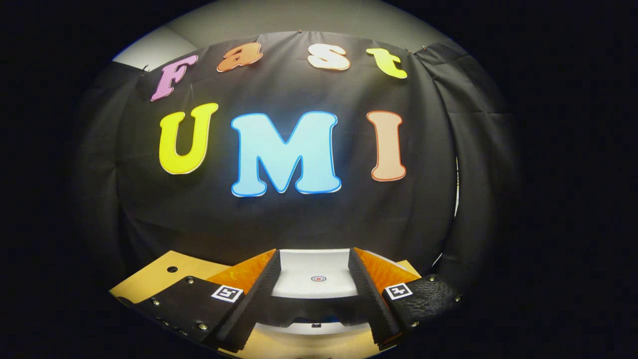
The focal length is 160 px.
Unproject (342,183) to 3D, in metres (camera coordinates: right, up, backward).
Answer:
(0.088, -0.001, -0.517)

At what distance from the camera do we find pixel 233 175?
0.461m

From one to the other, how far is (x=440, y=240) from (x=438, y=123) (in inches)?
25.40

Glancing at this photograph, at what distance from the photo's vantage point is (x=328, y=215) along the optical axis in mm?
520

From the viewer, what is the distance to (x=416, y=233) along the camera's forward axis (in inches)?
22.19

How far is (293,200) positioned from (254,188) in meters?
0.131

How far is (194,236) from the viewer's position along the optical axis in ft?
1.510

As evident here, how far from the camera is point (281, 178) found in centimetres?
48.0

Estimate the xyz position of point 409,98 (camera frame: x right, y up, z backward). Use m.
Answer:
(0.422, 0.432, -0.517)

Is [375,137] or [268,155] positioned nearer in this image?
[268,155]

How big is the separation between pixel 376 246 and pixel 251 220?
48.6 centimetres

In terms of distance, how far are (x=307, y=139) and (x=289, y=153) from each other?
7.5cm

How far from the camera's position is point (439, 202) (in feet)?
1.793

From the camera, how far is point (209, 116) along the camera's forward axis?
42.3cm

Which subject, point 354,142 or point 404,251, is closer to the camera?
point 354,142

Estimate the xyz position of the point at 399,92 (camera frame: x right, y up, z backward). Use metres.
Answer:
(0.370, 0.454, -0.512)

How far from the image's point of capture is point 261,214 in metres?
0.487

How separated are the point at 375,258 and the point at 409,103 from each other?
0.715 metres

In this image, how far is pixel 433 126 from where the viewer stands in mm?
522

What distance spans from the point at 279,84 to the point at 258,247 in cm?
67.1
